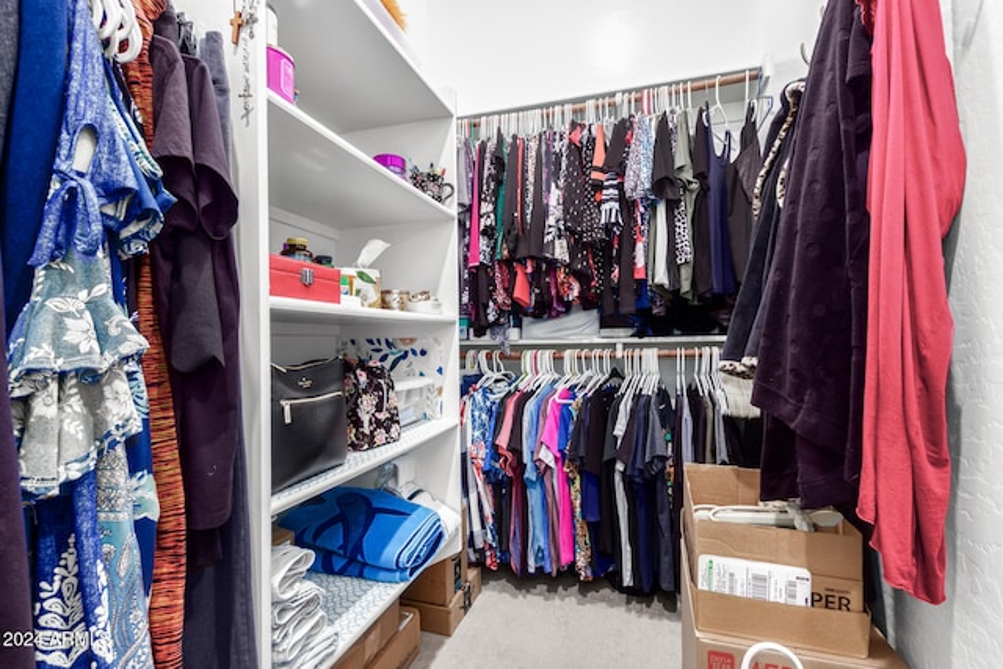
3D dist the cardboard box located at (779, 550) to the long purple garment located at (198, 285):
118 cm
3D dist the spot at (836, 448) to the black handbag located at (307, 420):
107 cm
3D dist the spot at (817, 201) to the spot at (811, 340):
23 cm
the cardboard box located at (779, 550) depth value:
108 cm
